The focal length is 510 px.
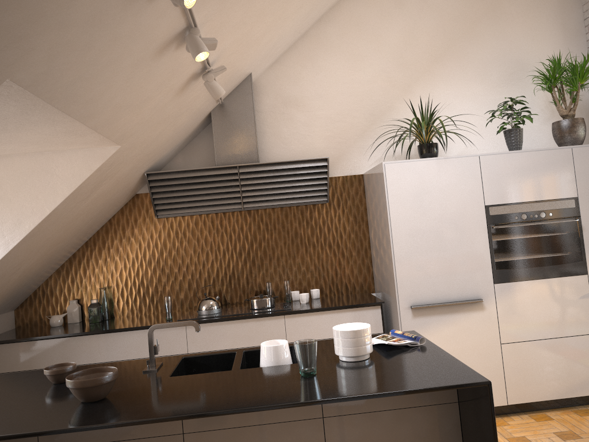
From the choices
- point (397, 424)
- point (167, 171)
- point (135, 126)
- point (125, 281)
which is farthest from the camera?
point (125, 281)

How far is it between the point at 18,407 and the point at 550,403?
3.65 m

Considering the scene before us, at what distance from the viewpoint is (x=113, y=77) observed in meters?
2.49

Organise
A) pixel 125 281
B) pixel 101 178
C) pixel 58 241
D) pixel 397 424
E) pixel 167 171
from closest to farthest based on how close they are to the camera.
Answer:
1. pixel 397 424
2. pixel 101 178
3. pixel 58 241
4. pixel 167 171
5. pixel 125 281

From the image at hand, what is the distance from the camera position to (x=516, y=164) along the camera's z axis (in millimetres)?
3932

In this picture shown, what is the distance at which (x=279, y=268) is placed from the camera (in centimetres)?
456

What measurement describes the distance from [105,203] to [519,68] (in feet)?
12.8

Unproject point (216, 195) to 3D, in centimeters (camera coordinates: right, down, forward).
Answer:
(-68, -3, 442)

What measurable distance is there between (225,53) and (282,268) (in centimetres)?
198

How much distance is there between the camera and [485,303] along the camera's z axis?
385 cm

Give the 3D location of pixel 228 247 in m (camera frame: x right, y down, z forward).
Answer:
(-0.59, 0.43, 4.55)

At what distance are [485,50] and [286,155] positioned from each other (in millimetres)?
2134

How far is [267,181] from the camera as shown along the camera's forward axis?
14.3 ft

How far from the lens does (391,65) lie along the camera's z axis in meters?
4.74

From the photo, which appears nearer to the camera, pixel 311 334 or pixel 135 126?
pixel 135 126

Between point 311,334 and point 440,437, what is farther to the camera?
point 311,334

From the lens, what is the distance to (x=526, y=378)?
3830 millimetres

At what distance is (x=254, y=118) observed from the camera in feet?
14.2

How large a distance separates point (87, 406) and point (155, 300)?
8.06 ft

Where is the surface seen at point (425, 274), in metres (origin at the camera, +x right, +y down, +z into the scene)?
(0.99, 0.57, 3.84)

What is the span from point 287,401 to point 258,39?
8.97ft

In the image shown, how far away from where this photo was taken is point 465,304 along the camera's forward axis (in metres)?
3.84
